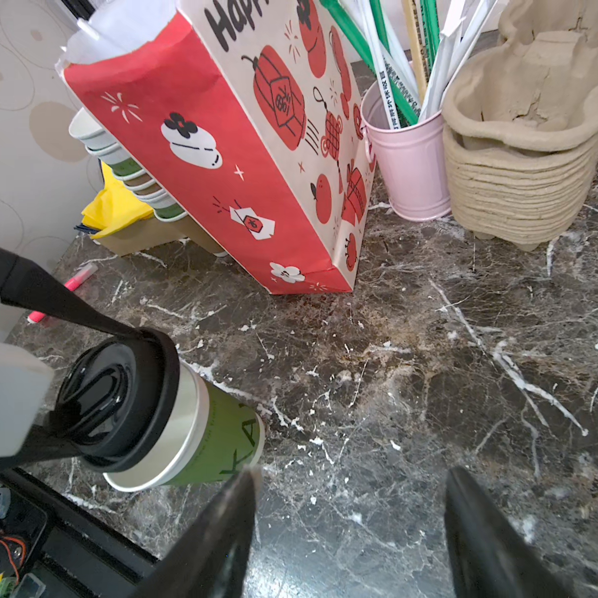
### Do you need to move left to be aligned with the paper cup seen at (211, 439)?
Yep.

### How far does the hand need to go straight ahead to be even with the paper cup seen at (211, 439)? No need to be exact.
Something like 12cm.

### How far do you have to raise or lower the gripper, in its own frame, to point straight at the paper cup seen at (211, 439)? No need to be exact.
The gripper should go 11cm down.

